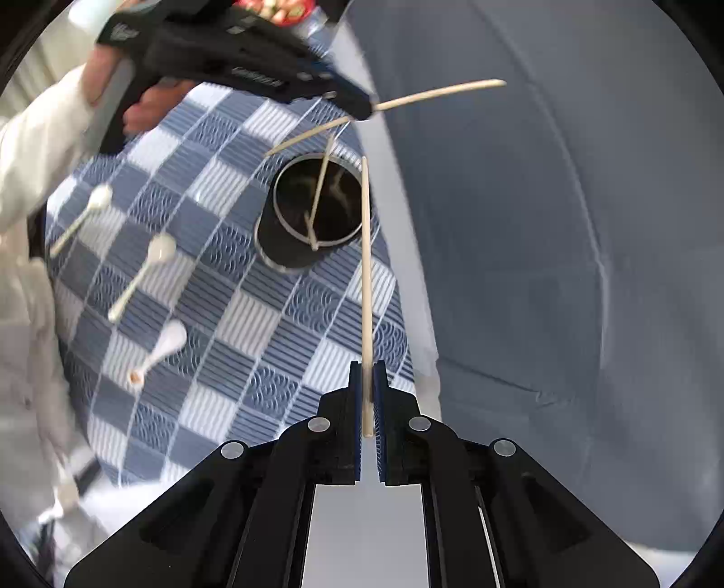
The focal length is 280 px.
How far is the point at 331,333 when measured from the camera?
0.442 metres

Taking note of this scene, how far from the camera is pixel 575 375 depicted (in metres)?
0.253

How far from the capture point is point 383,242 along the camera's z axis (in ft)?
1.656

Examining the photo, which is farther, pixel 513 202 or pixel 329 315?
pixel 329 315

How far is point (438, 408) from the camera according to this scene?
0.539 meters

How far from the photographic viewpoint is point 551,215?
0.892 feet

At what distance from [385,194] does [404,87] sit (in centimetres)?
23.7

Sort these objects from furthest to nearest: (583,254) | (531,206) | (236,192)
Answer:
(236,192), (531,206), (583,254)

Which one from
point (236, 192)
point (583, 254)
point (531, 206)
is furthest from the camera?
point (236, 192)

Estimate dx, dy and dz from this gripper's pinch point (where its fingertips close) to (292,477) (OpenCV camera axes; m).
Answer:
(-0.018, 0.007, -0.073)

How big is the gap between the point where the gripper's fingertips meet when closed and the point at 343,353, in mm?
326

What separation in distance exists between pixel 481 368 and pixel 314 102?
1.885 ft

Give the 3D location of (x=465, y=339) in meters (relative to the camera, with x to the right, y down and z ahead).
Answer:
(0.176, 0.070, 0.455)

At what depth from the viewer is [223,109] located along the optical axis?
36.9 centimetres

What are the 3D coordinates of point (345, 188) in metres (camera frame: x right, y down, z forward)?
(-0.019, -0.127, 0.306)

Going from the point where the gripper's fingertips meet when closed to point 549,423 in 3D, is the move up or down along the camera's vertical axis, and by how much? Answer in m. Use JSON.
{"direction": "down", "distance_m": 0.131}

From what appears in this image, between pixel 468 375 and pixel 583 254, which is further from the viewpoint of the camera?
pixel 468 375

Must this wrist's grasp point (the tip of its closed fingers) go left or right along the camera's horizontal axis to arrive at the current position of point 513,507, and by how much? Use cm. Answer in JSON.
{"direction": "right", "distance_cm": 3.4}

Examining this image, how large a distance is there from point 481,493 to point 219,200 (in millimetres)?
454

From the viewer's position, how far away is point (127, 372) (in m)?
0.299

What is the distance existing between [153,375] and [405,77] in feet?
2.269

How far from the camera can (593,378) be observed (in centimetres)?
22.8

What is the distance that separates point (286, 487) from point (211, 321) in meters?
0.371

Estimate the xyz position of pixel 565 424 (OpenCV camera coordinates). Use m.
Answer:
(0.259, 0.160, 0.259)

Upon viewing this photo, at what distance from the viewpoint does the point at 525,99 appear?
25.0 cm

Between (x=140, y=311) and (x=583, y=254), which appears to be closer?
(x=583, y=254)

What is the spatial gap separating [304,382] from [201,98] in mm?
542
